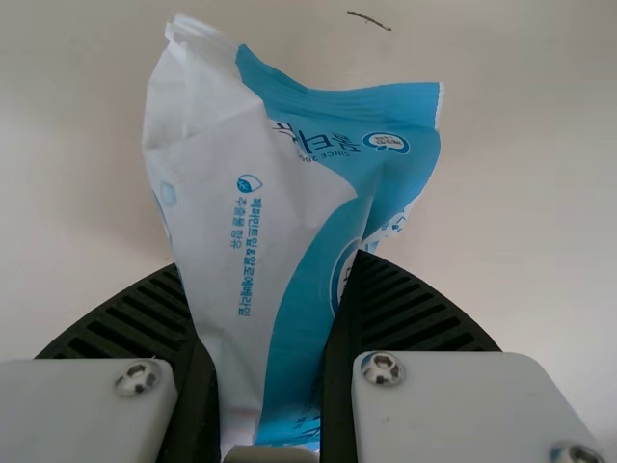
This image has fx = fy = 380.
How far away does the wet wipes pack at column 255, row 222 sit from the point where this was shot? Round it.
3 in.
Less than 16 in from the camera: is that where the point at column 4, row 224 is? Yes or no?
Yes.
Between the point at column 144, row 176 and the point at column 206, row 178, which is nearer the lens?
The point at column 206, row 178.
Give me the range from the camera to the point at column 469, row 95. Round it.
8 in.
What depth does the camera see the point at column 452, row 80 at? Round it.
7 in.
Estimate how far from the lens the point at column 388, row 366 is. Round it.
3 in.
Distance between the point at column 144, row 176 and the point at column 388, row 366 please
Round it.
6 in.
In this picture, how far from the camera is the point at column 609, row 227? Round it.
9 in.
